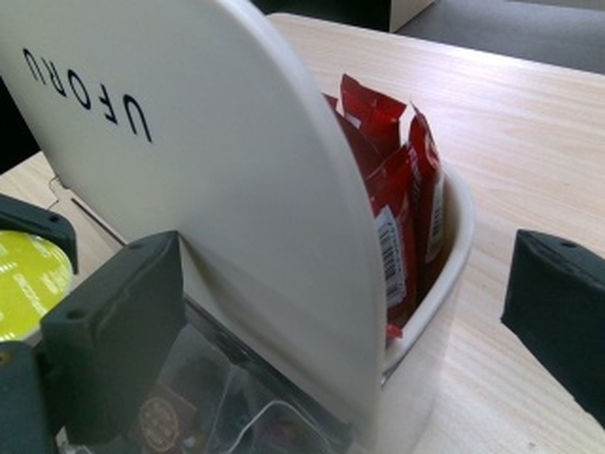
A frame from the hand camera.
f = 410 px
distance camera the white holder seen at (x=193, y=161)
Answer:
8.3cm
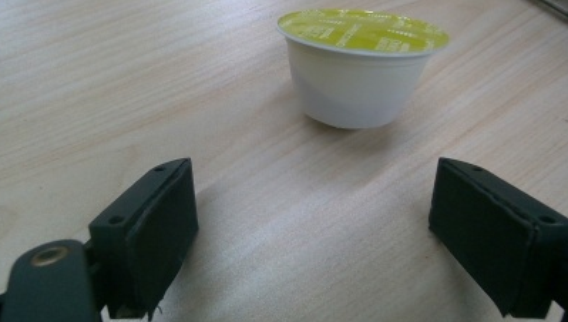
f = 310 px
distance camera the yellow-lidded cup seen at (x=363, y=67)
Answer:
9.1cm
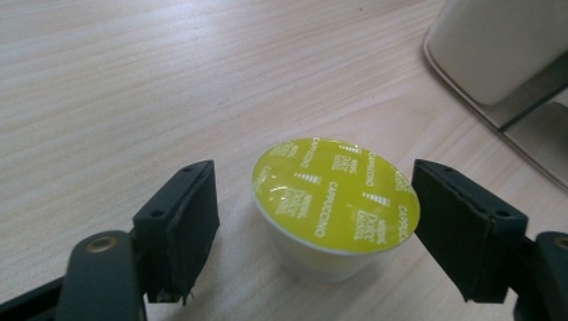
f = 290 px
distance camera the yellow-lidded cappuccino capsule seen at (x=335, y=201)
Answer:
8.6cm
